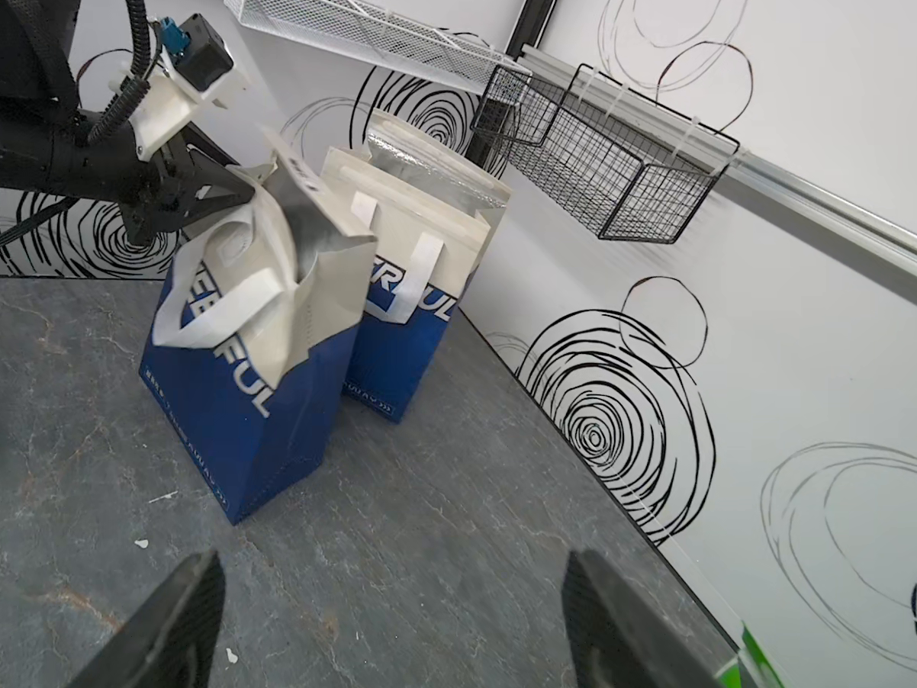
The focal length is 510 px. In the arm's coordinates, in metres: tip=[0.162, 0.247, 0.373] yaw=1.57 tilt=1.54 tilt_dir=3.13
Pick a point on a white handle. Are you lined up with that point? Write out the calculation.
White handle: at (223, 318)
Going straight down, the gripper lands: below the image
Gap right in the image ≈ -0.092 m
Gap up in the image ≈ 0.273 m
Image right, in the arm's axes = (cos(yaw), sin(yaw)) = (cos(1.57), sin(1.57)) = (0.001, 1.000)
Image up, in the arm's axes = (-sin(yaw), cos(yaw)) = (-1.000, 0.001)
Move = gap right × image right + gap up × image up = -0.092 × (0.001, 1.000) + 0.273 × (-1.000, 0.001) = (-0.273, -0.092) m
New position = tip + move = (0.162, 0.247) + (-0.273, -0.092) = (-0.111, 0.155) m
Length of the move = √((-0.273)² + (-0.092)²) = 0.288 m
Lined up (within 0.02 m)? 0.288 ≥ 0.02, so no
